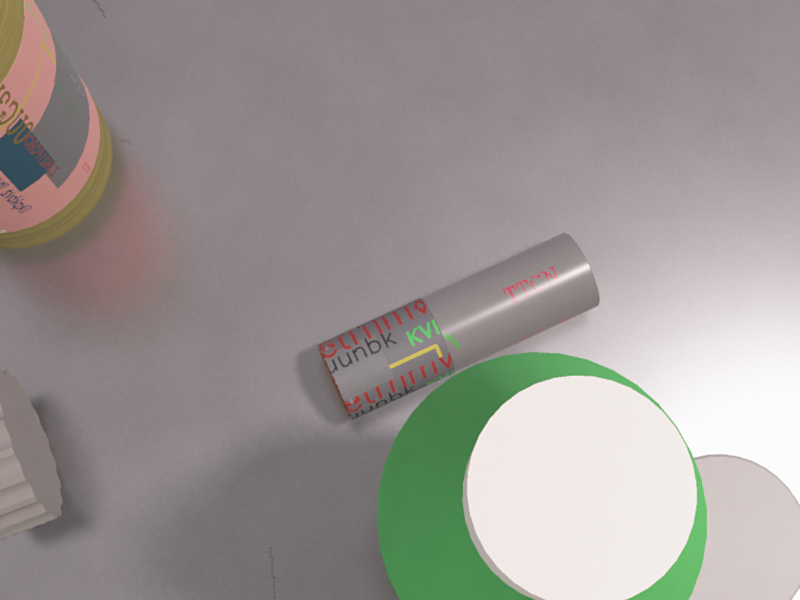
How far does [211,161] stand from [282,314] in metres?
0.047

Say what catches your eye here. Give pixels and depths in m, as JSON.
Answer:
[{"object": "bottle", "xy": [541, 489], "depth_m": 0.166}]

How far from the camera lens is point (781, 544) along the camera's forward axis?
0.990ft

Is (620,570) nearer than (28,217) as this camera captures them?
Yes

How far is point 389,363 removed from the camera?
1.022 feet

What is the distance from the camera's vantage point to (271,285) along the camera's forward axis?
1.107 feet

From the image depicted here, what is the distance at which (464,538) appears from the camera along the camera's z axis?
0.186 m

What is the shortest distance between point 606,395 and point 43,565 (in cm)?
19.9

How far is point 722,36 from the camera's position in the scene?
0.354 m

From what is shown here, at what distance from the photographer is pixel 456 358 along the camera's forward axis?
12.43 inches

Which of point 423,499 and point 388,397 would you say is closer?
point 423,499

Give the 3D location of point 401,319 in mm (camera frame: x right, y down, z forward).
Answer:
(0, 5, 315)

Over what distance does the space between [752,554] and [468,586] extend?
0.438ft

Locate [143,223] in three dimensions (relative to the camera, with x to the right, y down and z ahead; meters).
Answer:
(-0.069, -0.021, 0.341)

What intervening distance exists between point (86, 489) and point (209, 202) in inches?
3.23

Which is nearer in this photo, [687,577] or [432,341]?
[687,577]

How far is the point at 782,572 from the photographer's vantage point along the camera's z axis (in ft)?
0.985

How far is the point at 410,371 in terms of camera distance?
0.313m
